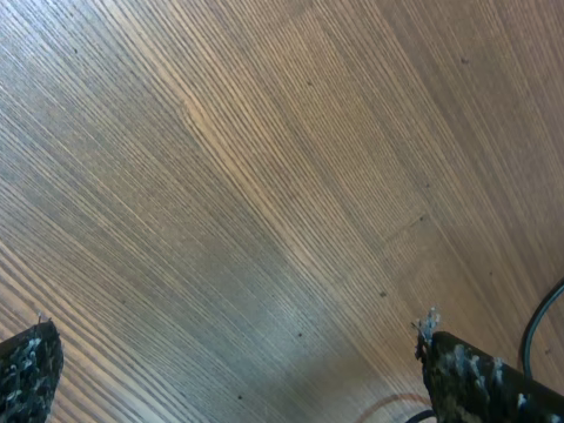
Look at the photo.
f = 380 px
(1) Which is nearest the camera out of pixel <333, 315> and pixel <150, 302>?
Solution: pixel <150, 302>
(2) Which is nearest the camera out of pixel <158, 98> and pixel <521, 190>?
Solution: pixel <158, 98>
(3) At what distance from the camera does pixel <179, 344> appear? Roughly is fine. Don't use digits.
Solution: ten inches
